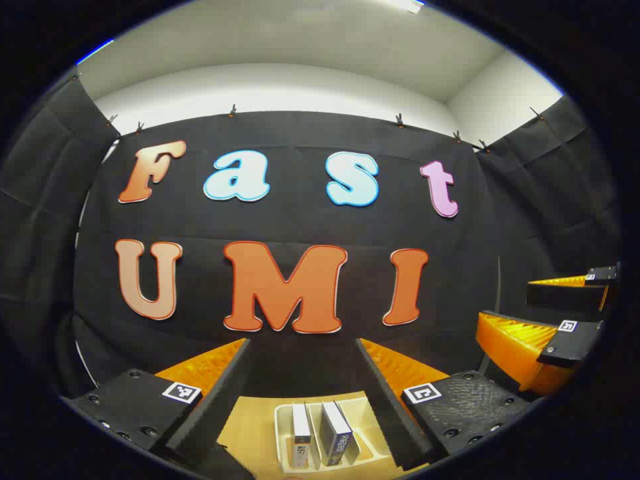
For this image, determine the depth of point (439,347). 68.8 centimeters.
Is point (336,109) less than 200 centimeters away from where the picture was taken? Yes.
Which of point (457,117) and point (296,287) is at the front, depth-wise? Point (296,287).
